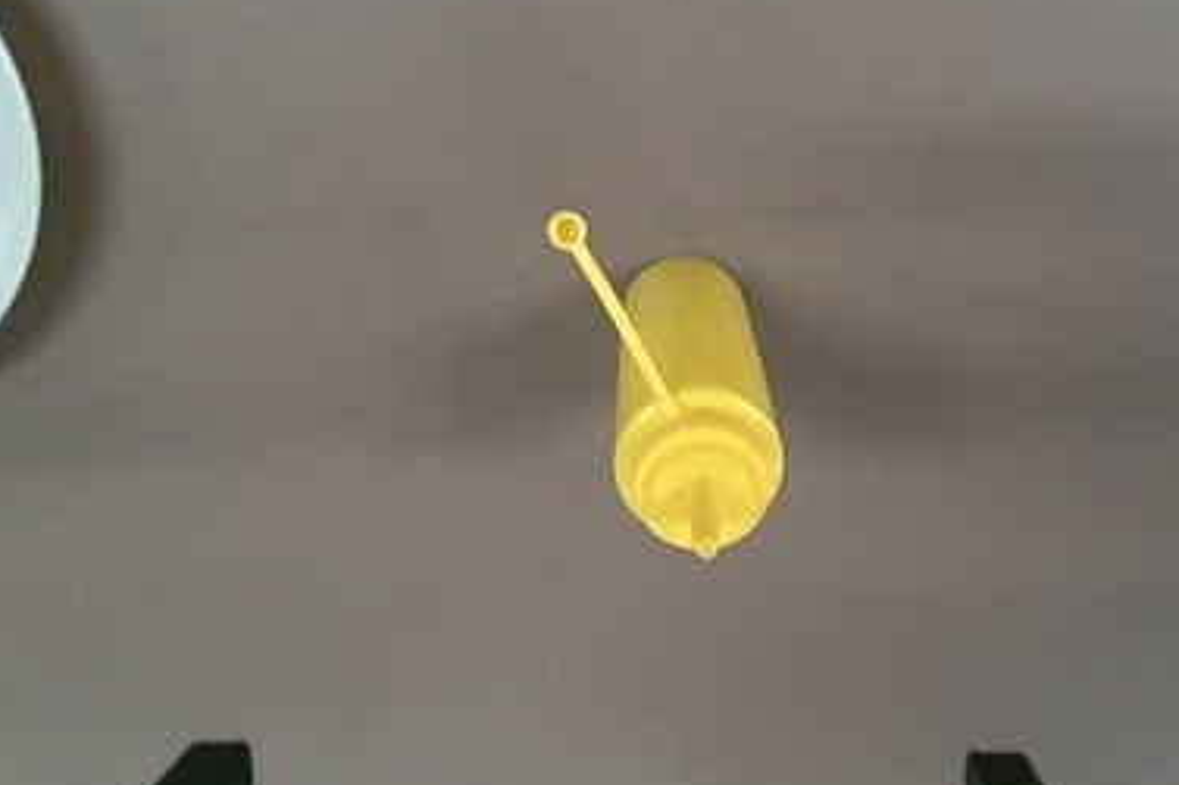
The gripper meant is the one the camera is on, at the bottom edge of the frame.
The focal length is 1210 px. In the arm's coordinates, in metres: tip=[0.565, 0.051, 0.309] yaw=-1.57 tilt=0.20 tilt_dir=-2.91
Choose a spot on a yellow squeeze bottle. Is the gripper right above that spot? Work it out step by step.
Yellow squeeze bottle: pixel (695, 411)
Going straight down, the gripper lands at: (622, 247)
Offset right in the image ≈ 0.020 m
Offset up in the image ≈ -0.013 m
Image right, in the arm's axes = (cos(yaw), sin(yaw)) = (cos(-1.57), sin(-1.57)) = (0.001, -1.000)
Image up, in the arm's axes = (-sin(yaw), cos(yaw)) = (1.000, 0.001)
Move = offset right * image right + offset up * image up = 0.020 * (0.001, -1.000) + (-0.013) * (1.000, 0.001) = (-0.013, -0.020) m
Target = tip + move = (0.565, 0.051) + (-0.013, -0.020) = (0.552, 0.031) m
Distance to move = sqrt((-0.013)^2 + (-0.020)^2) = 0.024 m
Lined up (within 0.02 m)? 0.024 >= 0.02, so no
